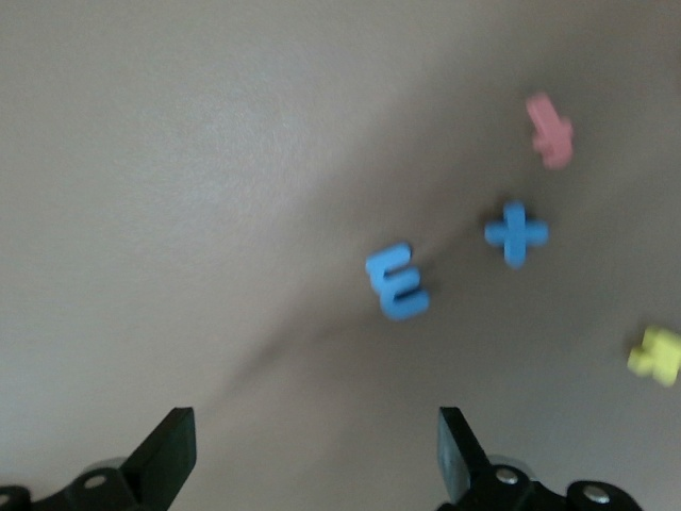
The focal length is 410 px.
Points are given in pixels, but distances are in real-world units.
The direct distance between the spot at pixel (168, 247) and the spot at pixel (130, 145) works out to 5.5 cm.
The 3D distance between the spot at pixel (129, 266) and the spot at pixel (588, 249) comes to 24.6 cm.
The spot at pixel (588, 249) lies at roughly 21.6 cm from the camera.
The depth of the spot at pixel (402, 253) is 21.2 cm.
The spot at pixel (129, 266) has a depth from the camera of 22.1 cm.
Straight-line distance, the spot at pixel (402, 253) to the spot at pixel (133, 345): 15.9 cm.
